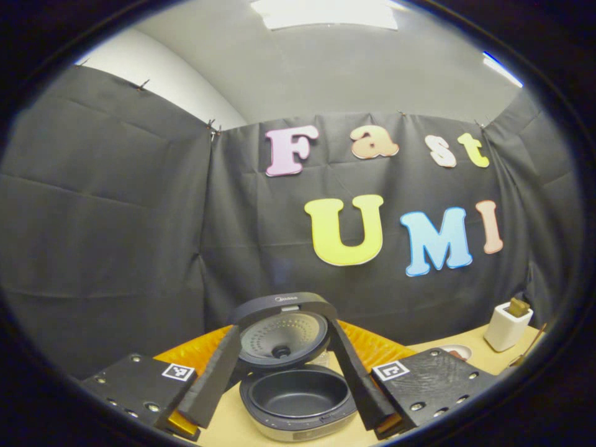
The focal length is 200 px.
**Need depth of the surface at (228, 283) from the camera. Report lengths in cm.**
Around 84.8 cm.

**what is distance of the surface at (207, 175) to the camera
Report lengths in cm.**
Around 108.9 cm.

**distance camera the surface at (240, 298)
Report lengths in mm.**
Around 820 mm.

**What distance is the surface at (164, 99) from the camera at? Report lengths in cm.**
Around 72.9 cm.

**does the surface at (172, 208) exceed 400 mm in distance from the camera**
Yep.

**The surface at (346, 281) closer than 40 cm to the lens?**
Nope.

